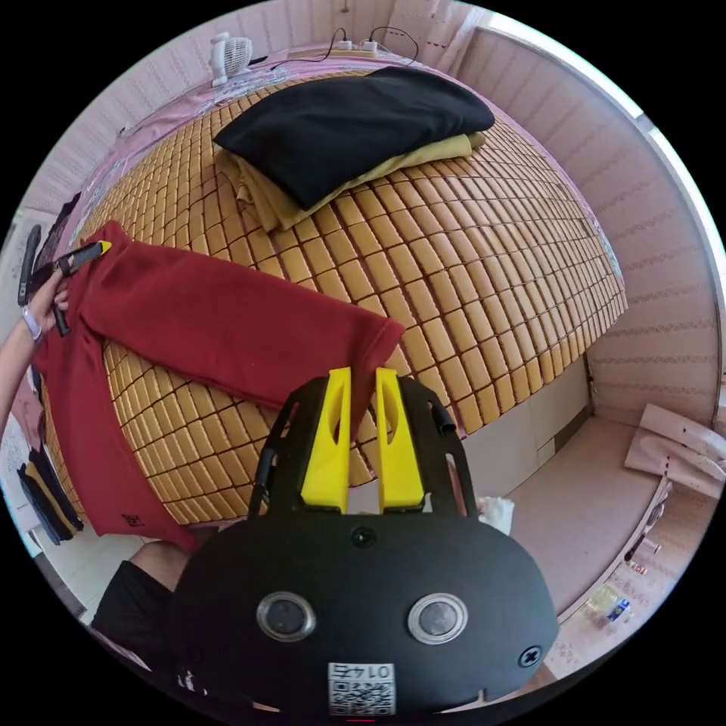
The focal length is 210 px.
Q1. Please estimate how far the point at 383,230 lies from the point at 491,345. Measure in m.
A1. 0.159 metres

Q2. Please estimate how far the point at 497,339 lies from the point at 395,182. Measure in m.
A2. 0.211 metres

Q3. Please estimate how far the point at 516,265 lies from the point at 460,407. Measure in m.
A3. 0.179 metres

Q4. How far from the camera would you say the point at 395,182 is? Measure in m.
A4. 0.187 metres

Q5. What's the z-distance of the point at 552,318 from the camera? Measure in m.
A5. 0.194 metres

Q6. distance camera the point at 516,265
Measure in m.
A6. 0.192 metres

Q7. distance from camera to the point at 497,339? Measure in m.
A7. 0.192 metres

